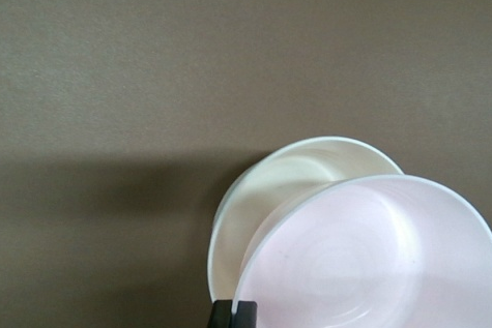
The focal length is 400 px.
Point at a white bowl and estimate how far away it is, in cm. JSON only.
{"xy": [282, 184], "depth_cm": 23.5}
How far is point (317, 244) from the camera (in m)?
0.196
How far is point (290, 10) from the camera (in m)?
0.232
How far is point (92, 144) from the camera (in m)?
0.203
